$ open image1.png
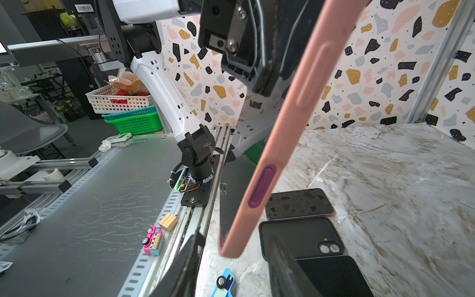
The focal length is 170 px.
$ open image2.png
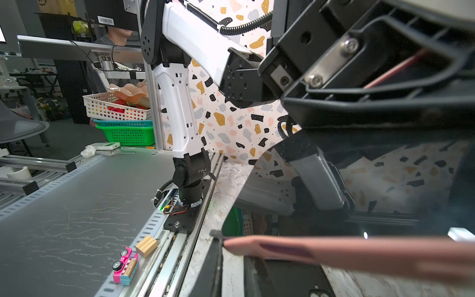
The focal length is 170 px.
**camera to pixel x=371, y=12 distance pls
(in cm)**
7.8 centimeters

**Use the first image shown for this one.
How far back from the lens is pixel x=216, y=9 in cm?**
12.9 centimeters

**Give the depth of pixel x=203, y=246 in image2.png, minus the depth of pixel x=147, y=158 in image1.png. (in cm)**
-26.4 centimeters

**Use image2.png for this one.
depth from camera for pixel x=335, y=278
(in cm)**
32.1 centimeters

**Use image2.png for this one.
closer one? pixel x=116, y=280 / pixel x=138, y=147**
pixel x=116, y=280

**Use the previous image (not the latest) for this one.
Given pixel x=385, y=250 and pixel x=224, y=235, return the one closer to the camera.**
pixel x=224, y=235

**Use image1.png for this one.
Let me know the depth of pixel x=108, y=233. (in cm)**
39.2 centimeters

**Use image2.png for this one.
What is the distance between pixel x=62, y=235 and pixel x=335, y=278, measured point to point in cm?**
57.4 centimeters

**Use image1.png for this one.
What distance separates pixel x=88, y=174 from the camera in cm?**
59.3 centimeters

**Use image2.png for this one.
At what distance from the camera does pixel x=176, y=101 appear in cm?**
37.0 centimeters

